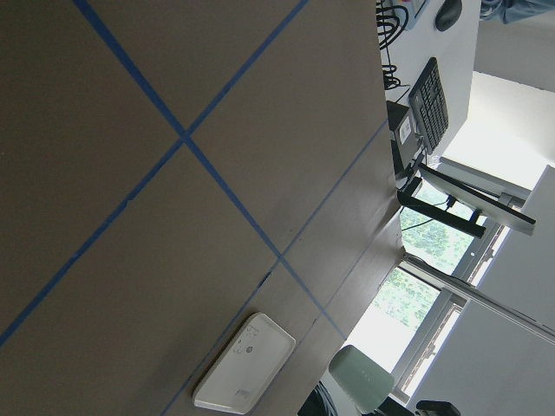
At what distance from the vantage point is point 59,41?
1.128 ft

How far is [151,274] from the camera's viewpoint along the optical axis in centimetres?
55.5

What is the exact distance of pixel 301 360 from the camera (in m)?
1.178

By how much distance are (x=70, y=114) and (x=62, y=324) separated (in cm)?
25.5

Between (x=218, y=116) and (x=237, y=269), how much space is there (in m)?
0.298

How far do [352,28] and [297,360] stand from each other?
890 mm

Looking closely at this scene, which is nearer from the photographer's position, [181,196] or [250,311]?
[181,196]

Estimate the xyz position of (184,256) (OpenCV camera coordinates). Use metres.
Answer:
(-0.137, 0.069, 0.591)

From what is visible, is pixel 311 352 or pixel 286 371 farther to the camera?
pixel 311 352

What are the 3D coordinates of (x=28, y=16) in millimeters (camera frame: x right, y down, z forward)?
(-199, -155, 319)

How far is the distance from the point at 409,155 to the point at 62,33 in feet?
3.487

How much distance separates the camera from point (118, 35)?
0.379 metres

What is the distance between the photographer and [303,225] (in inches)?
32.46

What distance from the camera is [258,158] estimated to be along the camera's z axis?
2.035 ft

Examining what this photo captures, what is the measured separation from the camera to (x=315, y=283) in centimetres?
100.4

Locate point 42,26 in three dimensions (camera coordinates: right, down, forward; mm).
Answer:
(-193, -151, 330)

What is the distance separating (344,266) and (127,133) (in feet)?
2.618

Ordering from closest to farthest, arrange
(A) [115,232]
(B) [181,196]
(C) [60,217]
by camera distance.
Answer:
(C) [60,217], (A) [115,232], (B) [181,196]

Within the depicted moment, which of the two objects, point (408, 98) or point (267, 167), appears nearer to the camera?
point (267, 167)

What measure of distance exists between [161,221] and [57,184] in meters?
0.149

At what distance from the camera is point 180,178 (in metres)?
0.518

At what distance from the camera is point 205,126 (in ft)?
1.673

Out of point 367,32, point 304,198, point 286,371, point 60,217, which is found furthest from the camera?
point 286,371
